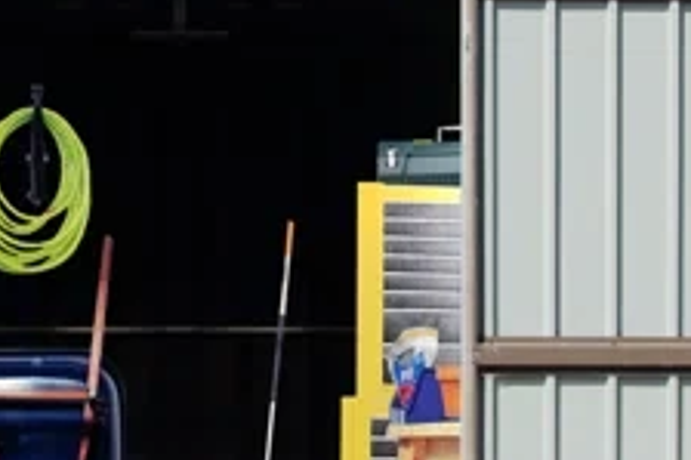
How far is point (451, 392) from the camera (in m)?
8.55
